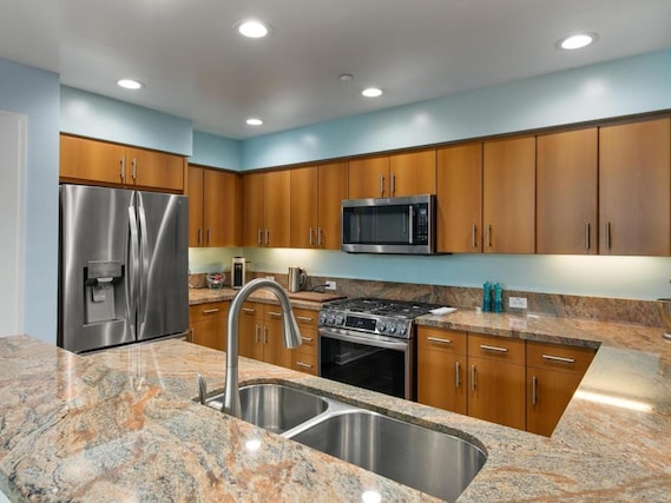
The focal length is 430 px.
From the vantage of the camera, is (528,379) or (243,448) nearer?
(243,448)

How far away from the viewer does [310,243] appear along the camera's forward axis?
400 cm

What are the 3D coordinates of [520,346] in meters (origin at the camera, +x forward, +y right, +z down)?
(2.58, 1.10, 0.57)

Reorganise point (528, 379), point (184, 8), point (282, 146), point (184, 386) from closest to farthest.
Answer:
point (184, 386), point (184, 8), point (528, 379), point (282, 146)

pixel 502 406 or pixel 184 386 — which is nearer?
pixel 184 386

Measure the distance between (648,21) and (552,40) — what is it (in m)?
0.40

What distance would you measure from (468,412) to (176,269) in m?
2.38

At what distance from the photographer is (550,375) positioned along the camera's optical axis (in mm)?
2502

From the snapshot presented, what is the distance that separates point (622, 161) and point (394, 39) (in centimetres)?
152

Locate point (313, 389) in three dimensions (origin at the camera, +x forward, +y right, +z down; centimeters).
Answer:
(147, -8, 47)

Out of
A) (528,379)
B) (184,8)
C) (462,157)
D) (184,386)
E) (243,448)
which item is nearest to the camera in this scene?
(243,448)

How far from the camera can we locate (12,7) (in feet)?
6.31

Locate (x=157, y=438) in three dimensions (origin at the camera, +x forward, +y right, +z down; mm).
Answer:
(855, -361, 379)

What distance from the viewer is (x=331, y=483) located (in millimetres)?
721

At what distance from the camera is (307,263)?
4445 mm

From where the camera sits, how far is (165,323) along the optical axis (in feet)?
10.8

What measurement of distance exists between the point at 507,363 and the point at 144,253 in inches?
103

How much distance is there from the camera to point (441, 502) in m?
0.67

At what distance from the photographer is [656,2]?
1.95 m

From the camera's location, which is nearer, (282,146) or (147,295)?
(147,295)

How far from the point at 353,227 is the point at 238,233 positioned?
5.00 feet

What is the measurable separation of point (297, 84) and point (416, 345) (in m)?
1.96

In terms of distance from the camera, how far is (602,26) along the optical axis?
215 cm
